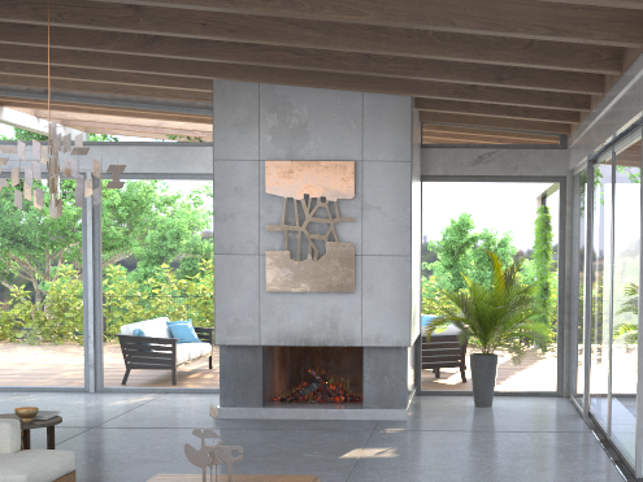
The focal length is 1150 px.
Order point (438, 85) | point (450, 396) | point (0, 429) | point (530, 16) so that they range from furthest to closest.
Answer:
point (450, 396)
point (438, 85)
point (0, 429)
point (530, 16)

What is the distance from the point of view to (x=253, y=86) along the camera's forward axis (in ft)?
39.7

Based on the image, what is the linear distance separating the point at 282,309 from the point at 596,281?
129 inches

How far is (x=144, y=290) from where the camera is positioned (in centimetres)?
1445

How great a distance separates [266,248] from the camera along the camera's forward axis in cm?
1209

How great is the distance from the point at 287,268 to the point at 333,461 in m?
2.95

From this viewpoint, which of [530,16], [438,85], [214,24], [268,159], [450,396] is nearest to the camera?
[530,16]

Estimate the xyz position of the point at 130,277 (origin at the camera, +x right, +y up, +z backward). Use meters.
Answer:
(-2.31, -0.46, -14.47)

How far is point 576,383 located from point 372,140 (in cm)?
368

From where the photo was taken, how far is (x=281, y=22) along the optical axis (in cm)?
909

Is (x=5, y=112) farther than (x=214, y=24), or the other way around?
(x=5, y=112)

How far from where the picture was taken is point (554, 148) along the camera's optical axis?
13784mm

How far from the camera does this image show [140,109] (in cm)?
1447

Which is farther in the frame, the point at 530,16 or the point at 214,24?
the point at 214,24

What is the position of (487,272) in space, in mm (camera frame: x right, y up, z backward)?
(2019, -373, -13919)

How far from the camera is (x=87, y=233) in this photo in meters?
14.5

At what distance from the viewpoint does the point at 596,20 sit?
25.0 ft

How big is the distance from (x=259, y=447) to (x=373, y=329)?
85.7 inches

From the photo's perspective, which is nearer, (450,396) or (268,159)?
(268,159)

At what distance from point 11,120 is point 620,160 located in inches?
311

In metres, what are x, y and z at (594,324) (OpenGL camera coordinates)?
(2.86, -0.86, -11.86)

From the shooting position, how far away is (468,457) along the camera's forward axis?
9.64 metres

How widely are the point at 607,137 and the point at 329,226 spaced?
329 centimetres
